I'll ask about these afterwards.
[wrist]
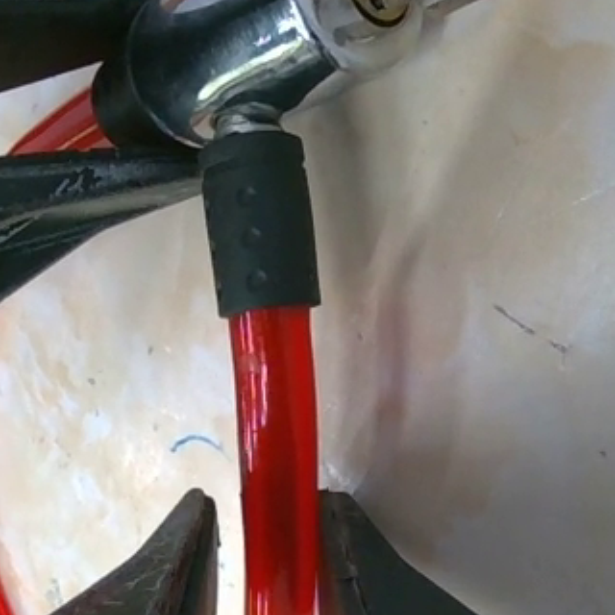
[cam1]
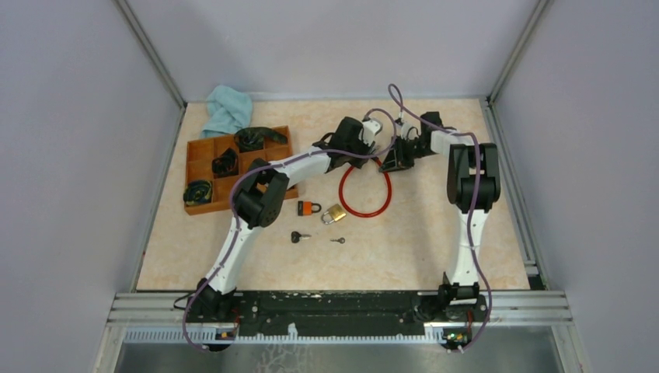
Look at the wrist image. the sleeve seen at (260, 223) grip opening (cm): 1.6
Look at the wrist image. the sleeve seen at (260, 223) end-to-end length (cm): 2.5
